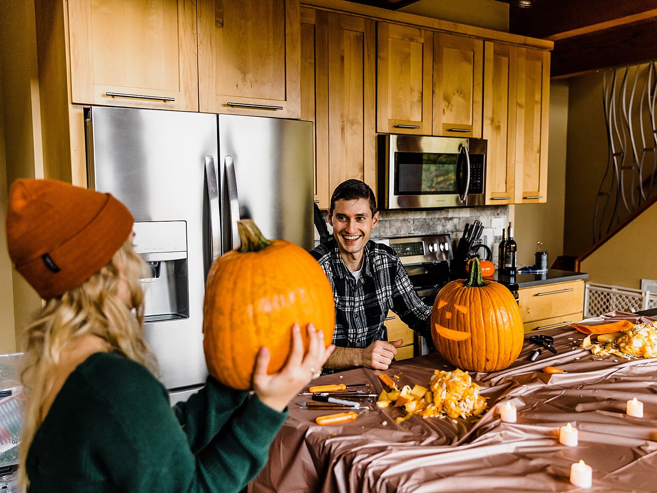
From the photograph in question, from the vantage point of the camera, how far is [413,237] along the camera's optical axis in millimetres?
3859

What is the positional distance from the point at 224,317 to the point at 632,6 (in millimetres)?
3424

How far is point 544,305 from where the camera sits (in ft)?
12.5

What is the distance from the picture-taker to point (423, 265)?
3.91m

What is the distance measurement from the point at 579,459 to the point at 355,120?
8.27 ft

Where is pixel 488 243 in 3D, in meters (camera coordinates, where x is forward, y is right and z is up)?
(4.30, 1.32, 0.02)

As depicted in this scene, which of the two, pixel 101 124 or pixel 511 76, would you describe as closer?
pixel 101 124

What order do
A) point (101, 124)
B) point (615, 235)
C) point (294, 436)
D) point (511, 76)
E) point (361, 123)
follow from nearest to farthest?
point (294, 436), point (101, 124), point (361, 123), point (511, 76), point (615, 235)

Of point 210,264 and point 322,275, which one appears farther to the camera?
point 210,264

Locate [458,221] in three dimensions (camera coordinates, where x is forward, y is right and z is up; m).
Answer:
(4.17, 1.05, 0.20)

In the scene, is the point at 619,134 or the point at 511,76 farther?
the point at 619,134

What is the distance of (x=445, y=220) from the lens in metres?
4.09

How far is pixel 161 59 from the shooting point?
7.68 feet

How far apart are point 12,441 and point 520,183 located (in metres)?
3.72

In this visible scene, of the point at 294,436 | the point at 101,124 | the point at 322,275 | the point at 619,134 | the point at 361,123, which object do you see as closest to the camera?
the point at 322,275

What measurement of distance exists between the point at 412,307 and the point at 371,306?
0.18 meters

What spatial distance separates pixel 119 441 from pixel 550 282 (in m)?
3.58

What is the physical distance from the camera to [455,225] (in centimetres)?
416

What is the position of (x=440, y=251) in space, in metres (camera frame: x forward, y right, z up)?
(3.98, 0.86, -0.04)

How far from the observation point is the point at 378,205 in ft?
11.3

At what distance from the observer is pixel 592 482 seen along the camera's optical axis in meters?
1.00

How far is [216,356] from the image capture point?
2.98 feet

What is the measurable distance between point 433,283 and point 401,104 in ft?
4.00
